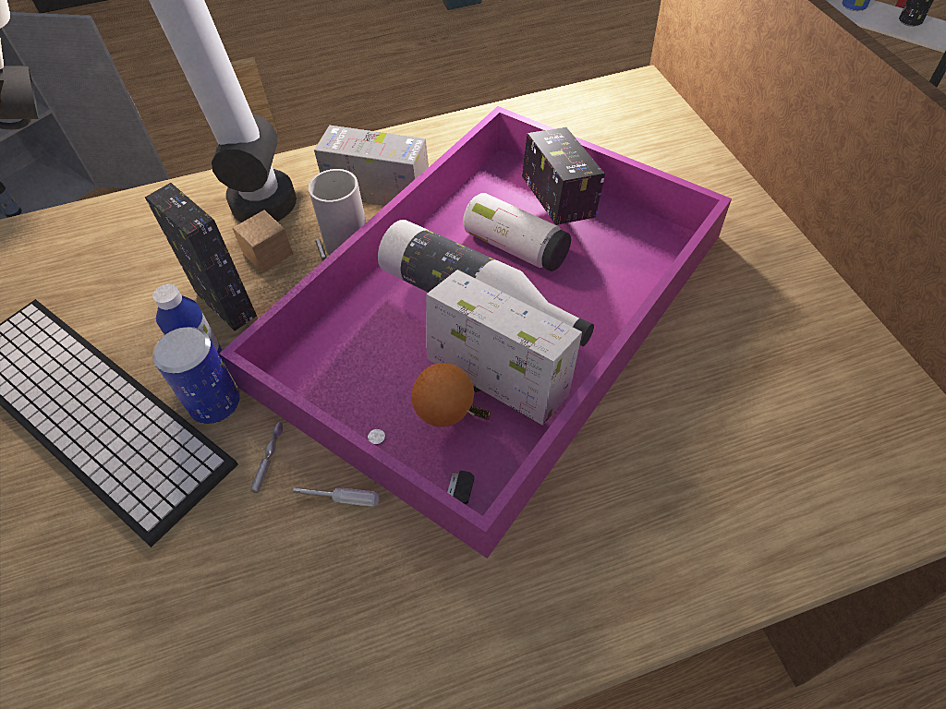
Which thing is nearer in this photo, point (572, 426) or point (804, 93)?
point (572, 426)

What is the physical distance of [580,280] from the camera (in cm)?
101.5

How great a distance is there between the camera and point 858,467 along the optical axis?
0.831 m

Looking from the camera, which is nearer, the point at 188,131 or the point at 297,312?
the point at 297,312

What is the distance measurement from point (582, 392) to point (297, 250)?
1.675ft

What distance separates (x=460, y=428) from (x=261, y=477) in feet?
0.799

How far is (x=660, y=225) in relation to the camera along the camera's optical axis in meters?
1.074

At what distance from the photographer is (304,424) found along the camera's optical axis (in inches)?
33.75

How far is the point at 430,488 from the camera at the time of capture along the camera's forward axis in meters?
0.754

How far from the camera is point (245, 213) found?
1.087 metres

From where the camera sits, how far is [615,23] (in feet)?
9.972

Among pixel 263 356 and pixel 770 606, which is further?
pixel 263 356

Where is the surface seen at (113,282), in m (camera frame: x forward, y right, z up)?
(1.050, -0.532, 0.106)

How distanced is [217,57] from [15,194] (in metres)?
2.047

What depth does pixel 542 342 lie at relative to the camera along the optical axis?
788mm

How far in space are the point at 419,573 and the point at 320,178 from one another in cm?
56.2

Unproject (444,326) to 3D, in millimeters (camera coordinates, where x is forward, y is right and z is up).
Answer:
(850, -34, 34)
